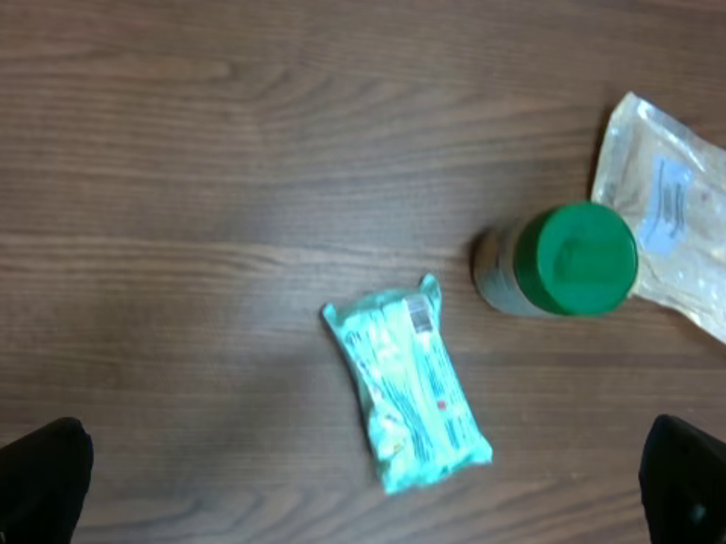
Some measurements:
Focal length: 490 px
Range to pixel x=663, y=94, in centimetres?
around 40.4 cm
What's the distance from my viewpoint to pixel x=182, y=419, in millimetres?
around 306 mm
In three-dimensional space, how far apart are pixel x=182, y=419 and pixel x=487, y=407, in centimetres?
around 20.7 cm
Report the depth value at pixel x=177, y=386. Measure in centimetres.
around 30.7 cm
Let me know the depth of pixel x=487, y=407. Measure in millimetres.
around 350 mm
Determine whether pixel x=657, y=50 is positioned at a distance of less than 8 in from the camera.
nope
